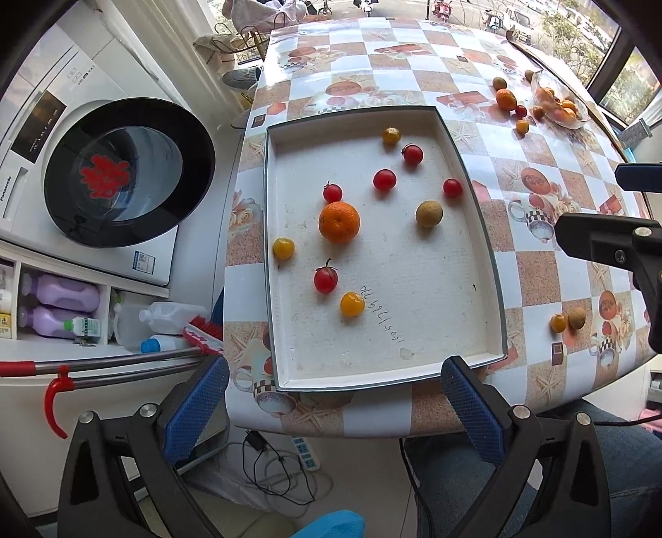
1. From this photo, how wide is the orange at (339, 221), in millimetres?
38 millimetres.
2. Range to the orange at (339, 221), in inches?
8.7 inches.
